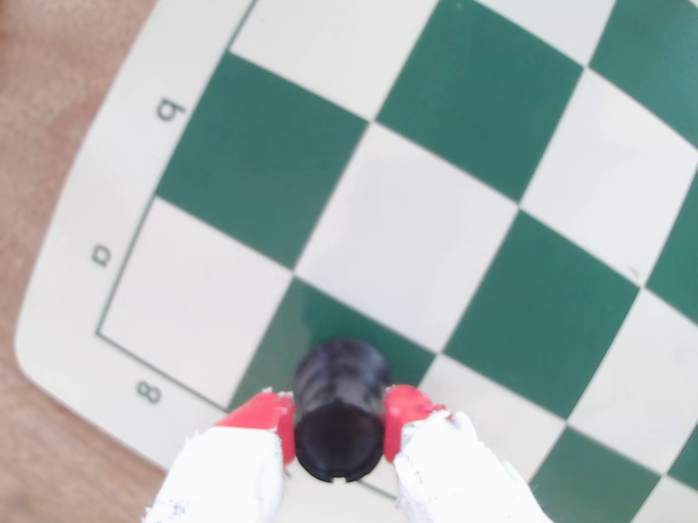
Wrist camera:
- The black rook at (341, 416) and the point at (212, 205): distance? Give it in millimetres.
= 57
- Depth to the black rook at (341, 416), please. Give it in millimetres.
= 109
- Estimate how far from the lens the point at (433, 200) is. Give it in millimetres.
= 136
- What's the depth to the point at (543, 375)? Give it in millimetres.
= 139
- Not the pixel distance, the real one: how far is the point at (421, 354) from the point at (543, 375)? Give it in millimetres.
= 29
- Tell me the distance between the point at (268, 295) and the point at (433, 200). Give it in millimetres.
= 42
- Could you estimate how far the point at (587, 353) is from the camera? Give it in millimetres.
= 138
